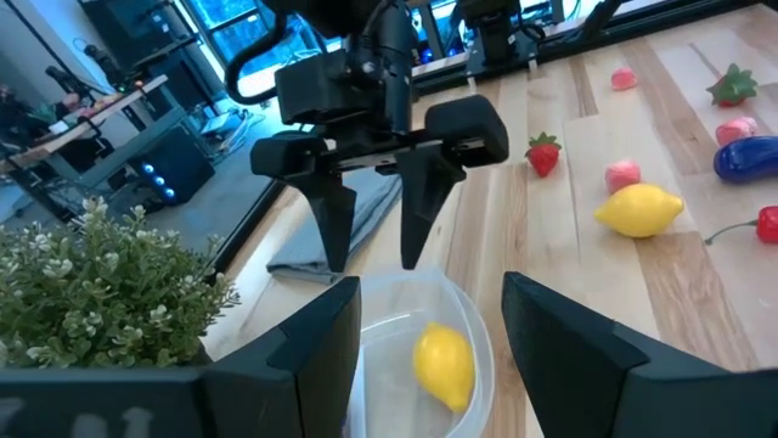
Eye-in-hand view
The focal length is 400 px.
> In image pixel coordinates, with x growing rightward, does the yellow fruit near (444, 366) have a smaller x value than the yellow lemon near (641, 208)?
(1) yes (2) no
1
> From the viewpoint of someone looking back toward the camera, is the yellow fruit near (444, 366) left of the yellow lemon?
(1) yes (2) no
2
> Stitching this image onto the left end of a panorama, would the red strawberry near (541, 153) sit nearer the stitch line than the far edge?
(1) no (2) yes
2
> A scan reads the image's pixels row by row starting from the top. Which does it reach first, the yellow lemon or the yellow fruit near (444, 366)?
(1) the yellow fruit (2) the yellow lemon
2
